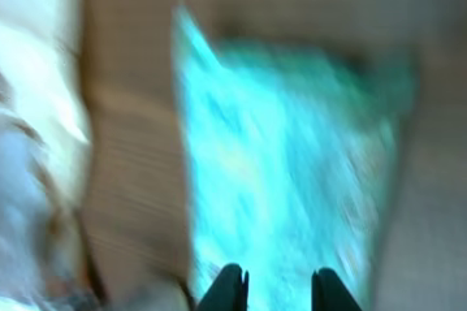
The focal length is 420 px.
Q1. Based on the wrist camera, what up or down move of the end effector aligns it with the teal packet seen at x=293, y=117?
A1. up 1.4cm

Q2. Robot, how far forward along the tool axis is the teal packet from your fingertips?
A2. approx. 6.6cm

